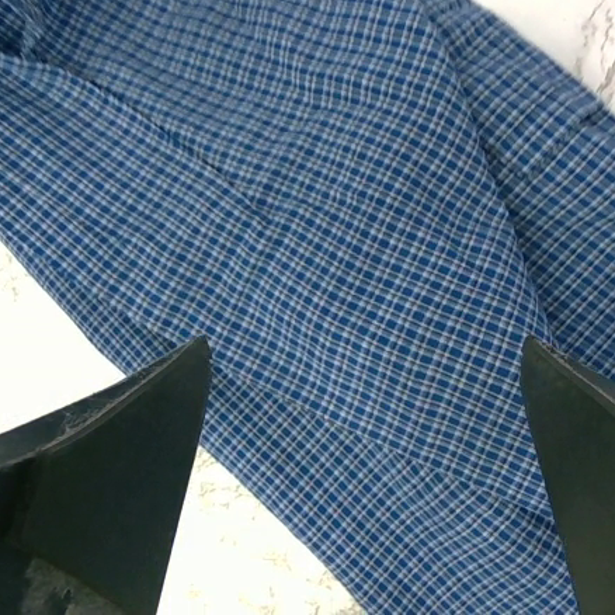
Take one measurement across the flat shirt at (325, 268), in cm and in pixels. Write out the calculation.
Real span ≈ 24.7 cm
Opposite edges: (202, 445), (499, 19)
Apparent span = √((499 − 202)² + (445 − 19)²) = 519 px
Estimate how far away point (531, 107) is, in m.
0.242
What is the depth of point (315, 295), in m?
0.233
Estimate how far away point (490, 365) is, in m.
0.218
